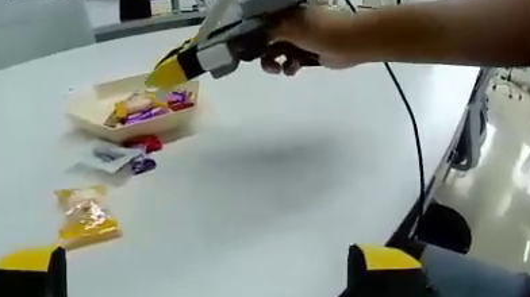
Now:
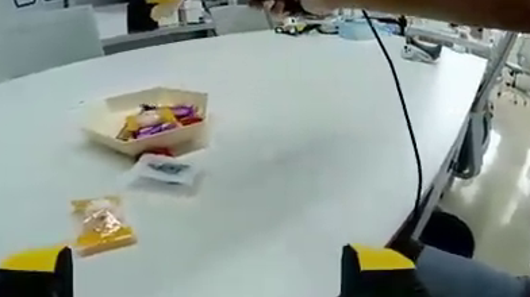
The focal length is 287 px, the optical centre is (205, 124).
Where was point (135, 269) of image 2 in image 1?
[120, 264]
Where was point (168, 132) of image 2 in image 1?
[158, 118]
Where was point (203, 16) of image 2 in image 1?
[197, 4]
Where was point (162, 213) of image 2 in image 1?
[150, 204]
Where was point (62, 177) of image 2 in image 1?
[47, 166]
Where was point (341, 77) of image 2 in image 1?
hidden
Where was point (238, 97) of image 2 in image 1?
[231, 83]
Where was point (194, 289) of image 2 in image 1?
[183, 287]
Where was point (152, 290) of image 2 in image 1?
[137, 288]
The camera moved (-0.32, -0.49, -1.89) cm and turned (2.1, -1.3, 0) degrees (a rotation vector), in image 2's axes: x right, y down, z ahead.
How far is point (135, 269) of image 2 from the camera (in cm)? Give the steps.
In image 1: (120, 264)
Lens distortion: too large to triangulate
Depth by eye ≈ 21.1 cm
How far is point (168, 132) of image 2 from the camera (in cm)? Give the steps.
In image 1: (158, 118)
Lens distortion: small
With the camera's turn undone = (158, 118) rotated by (-2.1, 1.3, 0) degrees = (165, 129)
Parallax in x = 165 - 168 = -3 px, too small to triangulate
Depth by eye ≈ 36.8 cm
